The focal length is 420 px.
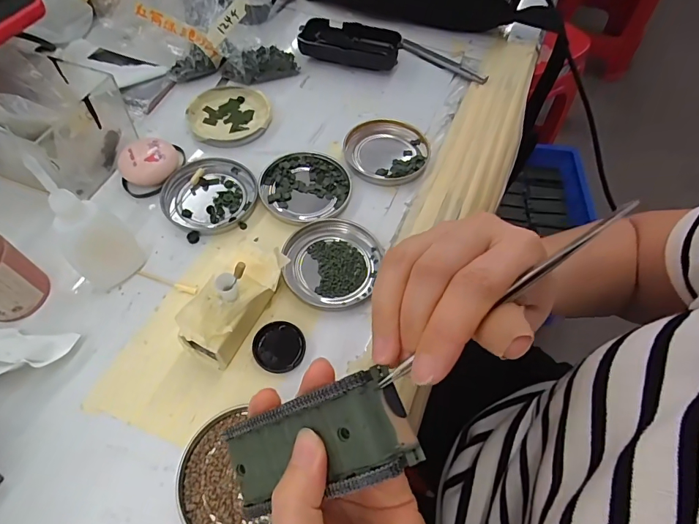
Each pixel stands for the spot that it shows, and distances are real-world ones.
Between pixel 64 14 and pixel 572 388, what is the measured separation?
58.9cm

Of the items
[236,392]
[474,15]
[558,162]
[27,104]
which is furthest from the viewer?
[558,162]

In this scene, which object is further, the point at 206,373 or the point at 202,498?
the point at 206,373

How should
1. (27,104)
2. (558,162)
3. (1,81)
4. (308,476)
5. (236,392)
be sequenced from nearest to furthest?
(308,476) → (236,392) → (27,104) → (1,81) → (558,162)

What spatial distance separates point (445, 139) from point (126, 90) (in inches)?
12.86

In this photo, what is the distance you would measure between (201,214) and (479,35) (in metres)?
0.40

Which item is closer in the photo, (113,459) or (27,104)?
(113,459)

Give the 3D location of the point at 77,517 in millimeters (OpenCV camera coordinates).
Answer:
(-156, 146, 232)

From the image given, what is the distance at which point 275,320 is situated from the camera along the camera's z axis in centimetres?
29.8

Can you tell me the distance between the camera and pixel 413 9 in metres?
0.52

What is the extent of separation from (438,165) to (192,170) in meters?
0.23

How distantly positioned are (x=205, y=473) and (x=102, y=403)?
0.277 ft

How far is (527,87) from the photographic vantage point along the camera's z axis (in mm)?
468

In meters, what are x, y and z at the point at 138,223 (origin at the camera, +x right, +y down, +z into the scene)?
(-0.175, -0.032, 0.338)

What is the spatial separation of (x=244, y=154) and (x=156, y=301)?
0.16 metres

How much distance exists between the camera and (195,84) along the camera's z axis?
1.418 feet

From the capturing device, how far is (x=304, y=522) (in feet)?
0.54

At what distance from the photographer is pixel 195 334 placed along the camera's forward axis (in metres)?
0.25

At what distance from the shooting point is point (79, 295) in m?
0.30

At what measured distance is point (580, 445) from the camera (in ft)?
0.78

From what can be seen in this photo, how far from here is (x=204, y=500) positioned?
238 mm

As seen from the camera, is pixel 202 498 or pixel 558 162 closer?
pixel 202 498

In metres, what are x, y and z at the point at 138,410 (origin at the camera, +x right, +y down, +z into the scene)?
(-0.136, 0.096, 0.262)
